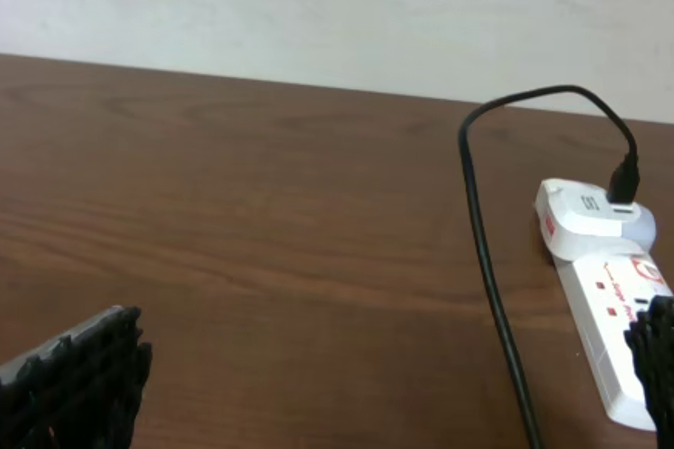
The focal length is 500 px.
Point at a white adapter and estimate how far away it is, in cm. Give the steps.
Location: (599, 233)
Edge pixels: (574, 314), (664, 281)
Span in pixels = sqrt((664 - 574)^2 + (314 - 281)^2) = 96 px
Physical span ≈ 6.5 cm
Distance from the camera = focal length * physical span / span in pixels = 500 * 6.5 / 96 = 33.9 cm
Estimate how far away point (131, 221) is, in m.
0.378
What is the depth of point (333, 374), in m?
0.278
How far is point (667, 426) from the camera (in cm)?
8.6
